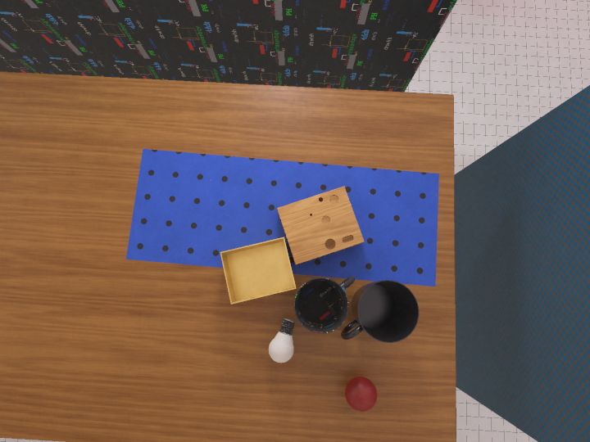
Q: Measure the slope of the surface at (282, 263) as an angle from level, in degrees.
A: 0
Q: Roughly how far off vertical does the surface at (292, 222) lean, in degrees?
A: 90
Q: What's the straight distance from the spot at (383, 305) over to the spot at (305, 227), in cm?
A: 21.0
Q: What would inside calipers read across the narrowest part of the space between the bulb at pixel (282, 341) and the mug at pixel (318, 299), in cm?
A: 1.2
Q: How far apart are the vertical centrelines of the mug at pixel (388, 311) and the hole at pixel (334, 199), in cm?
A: 21.3
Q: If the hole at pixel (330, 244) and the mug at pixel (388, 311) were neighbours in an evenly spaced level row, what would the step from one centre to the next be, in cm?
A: 14.2
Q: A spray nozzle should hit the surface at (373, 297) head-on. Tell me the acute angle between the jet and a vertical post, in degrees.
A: 0
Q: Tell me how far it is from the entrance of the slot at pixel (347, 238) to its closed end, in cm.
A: 0.8
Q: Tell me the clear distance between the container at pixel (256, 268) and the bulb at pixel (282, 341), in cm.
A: 4.6
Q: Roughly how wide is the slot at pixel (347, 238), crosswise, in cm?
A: 1.1
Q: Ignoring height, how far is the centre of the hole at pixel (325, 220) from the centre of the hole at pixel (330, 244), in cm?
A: 4.6
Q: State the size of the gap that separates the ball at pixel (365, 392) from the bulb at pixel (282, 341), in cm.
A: 10.8
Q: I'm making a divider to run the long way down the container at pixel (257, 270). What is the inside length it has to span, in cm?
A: 11.4
